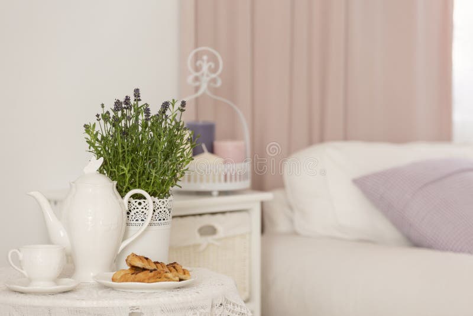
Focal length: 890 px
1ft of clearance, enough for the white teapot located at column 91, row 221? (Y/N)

Y.

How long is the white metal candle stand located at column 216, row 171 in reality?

I'd guess 1.3ft.

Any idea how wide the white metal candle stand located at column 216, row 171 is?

0.6ft or so.

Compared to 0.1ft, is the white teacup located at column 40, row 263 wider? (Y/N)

Y.

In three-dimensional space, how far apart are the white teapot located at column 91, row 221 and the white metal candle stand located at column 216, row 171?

roughly 2.6ft

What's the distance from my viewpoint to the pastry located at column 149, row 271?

Somewhere near 5.5ft.

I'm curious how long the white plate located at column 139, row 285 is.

I'd put the white plate located at column 139, row 285 at 0.6ft.

